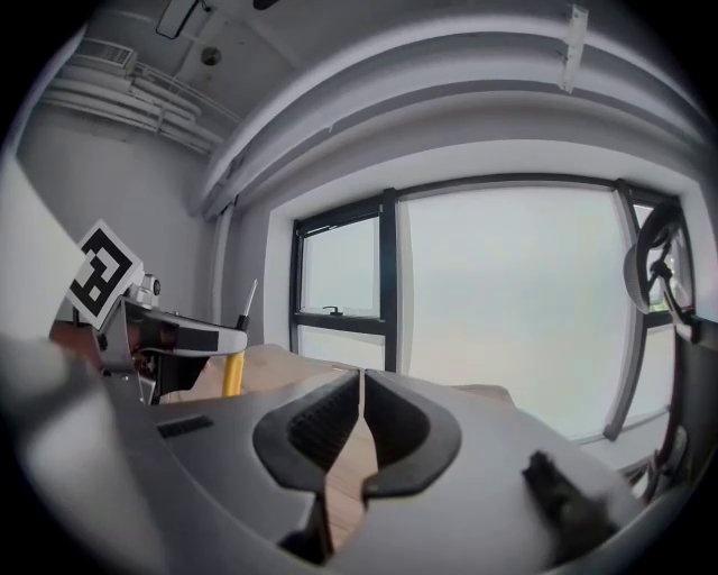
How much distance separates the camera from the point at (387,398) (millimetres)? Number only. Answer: 79
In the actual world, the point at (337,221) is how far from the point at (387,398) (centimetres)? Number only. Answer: 135
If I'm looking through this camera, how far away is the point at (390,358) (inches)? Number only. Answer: 38
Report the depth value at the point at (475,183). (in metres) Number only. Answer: 0.81
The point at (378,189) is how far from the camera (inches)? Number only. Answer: 42
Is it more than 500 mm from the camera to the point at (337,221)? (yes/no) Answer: Yes.
